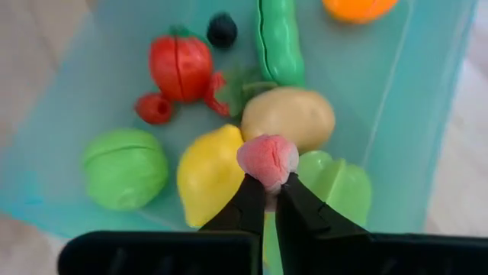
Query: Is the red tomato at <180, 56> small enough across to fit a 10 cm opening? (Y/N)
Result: Y.
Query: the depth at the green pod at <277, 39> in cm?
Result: 16.4 cm.
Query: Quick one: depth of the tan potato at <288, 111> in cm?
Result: 14.1 cm.
